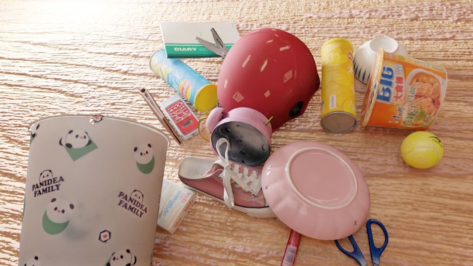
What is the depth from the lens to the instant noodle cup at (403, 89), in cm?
62.9
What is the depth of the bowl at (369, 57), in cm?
73.7
